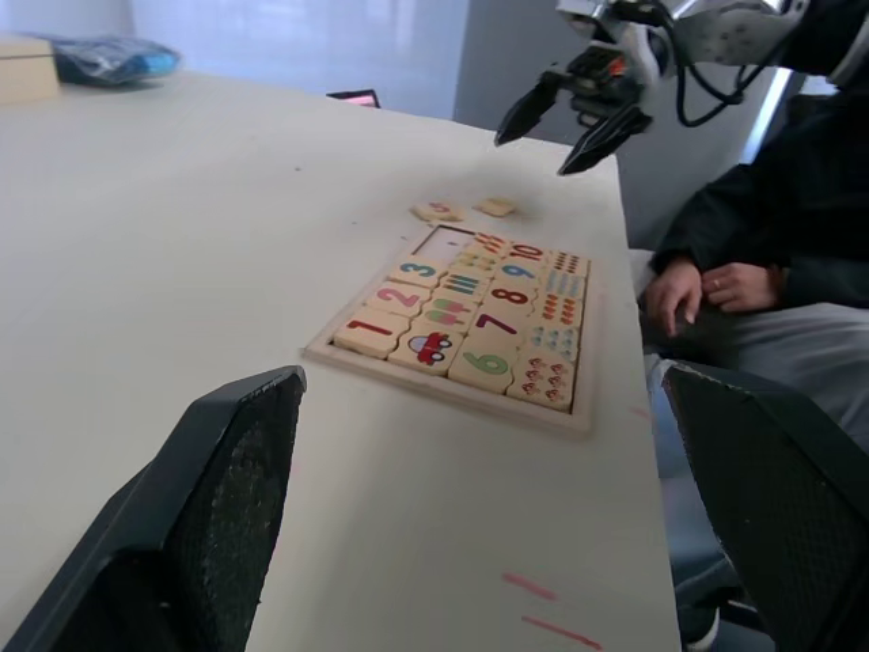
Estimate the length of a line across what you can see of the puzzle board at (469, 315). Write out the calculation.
Physical span ≈ 12.9 cm
Edges: (366, 286), (594, 352)
Span in pixels = √((594 - 366)² + (352 - 286)²) = 237 px
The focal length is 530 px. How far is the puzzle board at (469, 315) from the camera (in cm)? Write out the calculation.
Distance = focal length · physical span / span in pixels = 530 · 12.9 / 237 = 28.8 cm
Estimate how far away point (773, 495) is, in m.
0.07
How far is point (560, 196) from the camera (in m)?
0.52
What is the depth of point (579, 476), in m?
0.20
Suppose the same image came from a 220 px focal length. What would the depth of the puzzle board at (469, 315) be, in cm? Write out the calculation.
Distance = focal length · physical span / span in pixels = 220 · 12.9 / 237 = 12.0 cm
